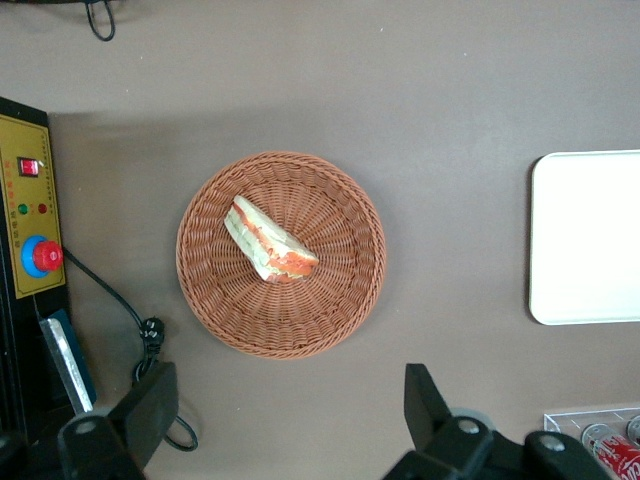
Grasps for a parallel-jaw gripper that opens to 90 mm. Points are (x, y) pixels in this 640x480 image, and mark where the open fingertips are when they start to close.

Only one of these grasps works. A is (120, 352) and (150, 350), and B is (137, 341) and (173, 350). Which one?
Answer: B

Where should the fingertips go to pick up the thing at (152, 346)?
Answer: [[142, 345], [169, 349]]

